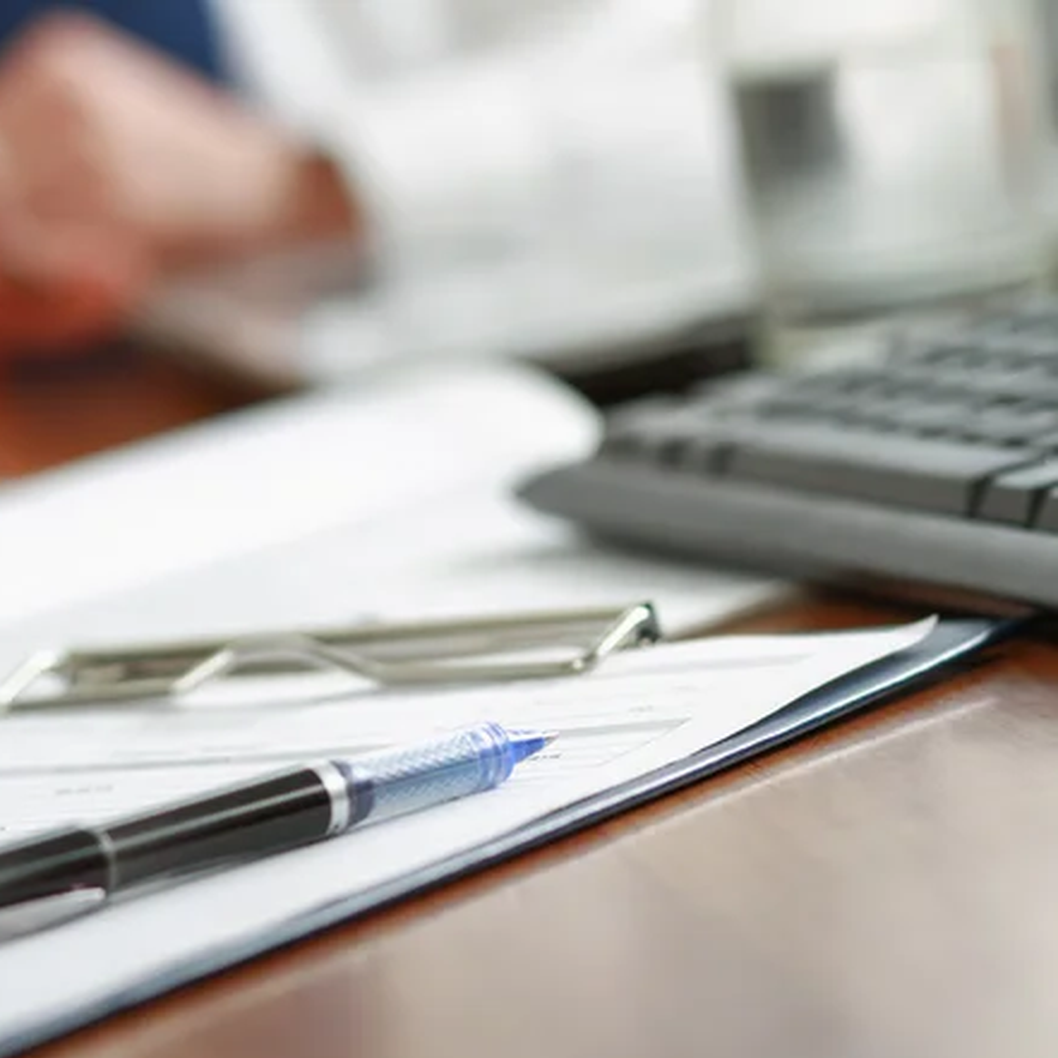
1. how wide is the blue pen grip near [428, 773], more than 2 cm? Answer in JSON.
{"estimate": false}
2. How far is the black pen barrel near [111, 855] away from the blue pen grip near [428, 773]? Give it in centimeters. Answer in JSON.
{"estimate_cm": 5.6}
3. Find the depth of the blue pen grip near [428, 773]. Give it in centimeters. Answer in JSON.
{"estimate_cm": 53.5}
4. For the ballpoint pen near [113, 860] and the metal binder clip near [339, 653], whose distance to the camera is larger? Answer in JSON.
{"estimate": "metal binder clip"}
